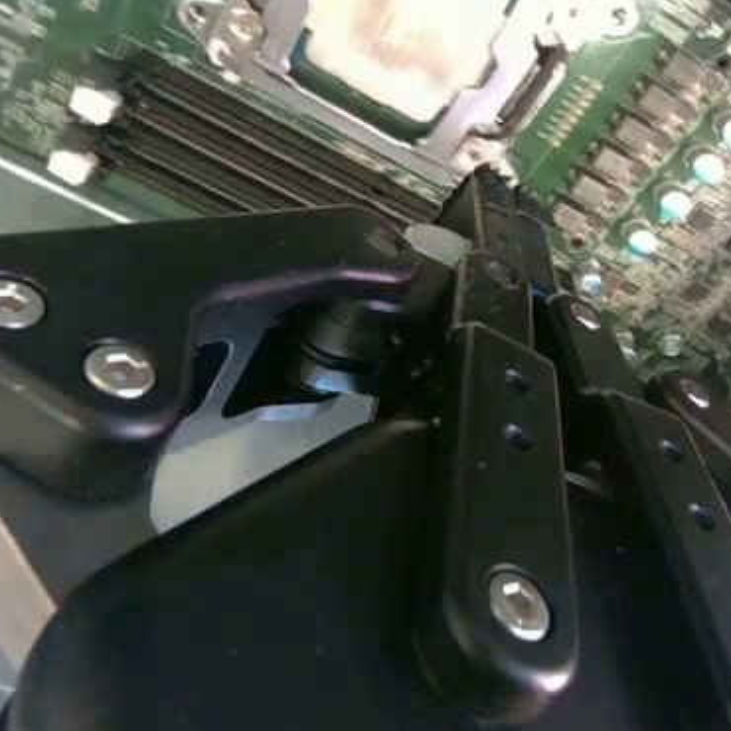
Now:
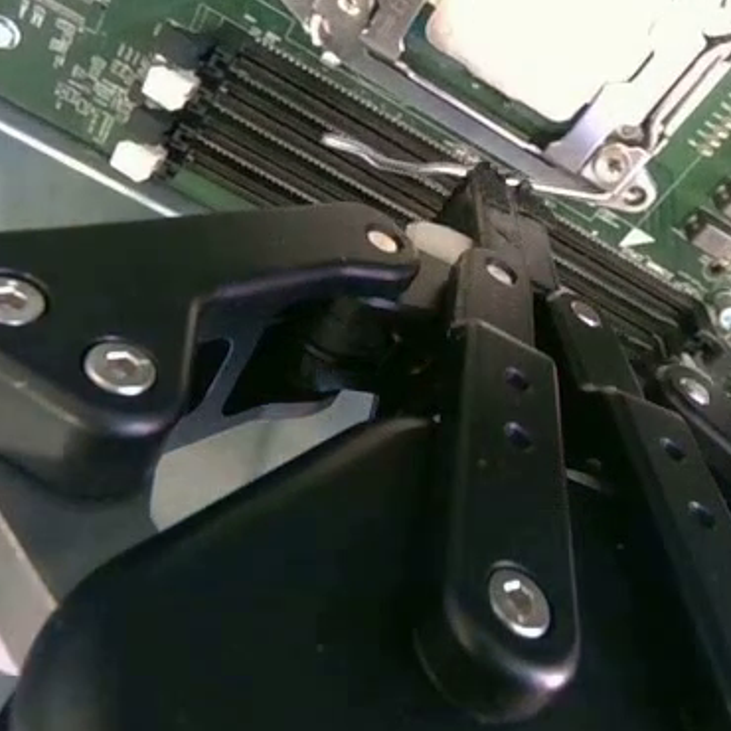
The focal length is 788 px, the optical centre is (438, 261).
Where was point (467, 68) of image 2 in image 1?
[344, 80]
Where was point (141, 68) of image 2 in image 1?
[74, 89]
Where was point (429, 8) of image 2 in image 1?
[308, 33]
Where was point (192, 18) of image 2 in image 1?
[115, 47]
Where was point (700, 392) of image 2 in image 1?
on the gripper
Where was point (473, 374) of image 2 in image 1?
on the gripper
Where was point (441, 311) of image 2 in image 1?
on the gripper
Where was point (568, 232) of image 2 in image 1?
hidden
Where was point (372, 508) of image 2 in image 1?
on the gripper
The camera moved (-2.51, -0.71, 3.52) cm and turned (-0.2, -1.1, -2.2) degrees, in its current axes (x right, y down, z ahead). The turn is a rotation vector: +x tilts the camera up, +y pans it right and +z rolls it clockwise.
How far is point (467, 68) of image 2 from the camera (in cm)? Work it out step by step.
In image 1: (344, 80)
Lens distortion: small
Without the rotation = (344, 80) rotated by (0.2, 1.1, 2.2) degrees = (366, 74)
Parallax in x = 366 - 467 = -101 px
Pixels from centre = 366 - 438 = -72 px
Depth = (focal length · move right - pixels from centre · move ahead) / parallax = (788 · (-2.51) - (-72) · 3.52) / (-101) = (-1977.88 - (-253.44)) / (-101) = -1724.44 / (-101) = 17.1 cm
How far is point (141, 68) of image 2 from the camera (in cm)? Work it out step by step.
In image 1: (74, 89)
Lens distortion: small
Without the rotation = (74, 89) rotated by (0.2, 1.1, 2.2) degrees = (99, 74)
Parallax in x = 99 - 141 = -42 px
Pixels from centre = 99 - 438 = -339 px
Depth = (focal length · move right - pixels from centre · move ahead) / parallax = (788 · (-2.51) - (-339) · 3.52) / (-42) = (-1977.88 - (-1193.28)) / (-42) = -784.6 / (-42) = 18.7 cm
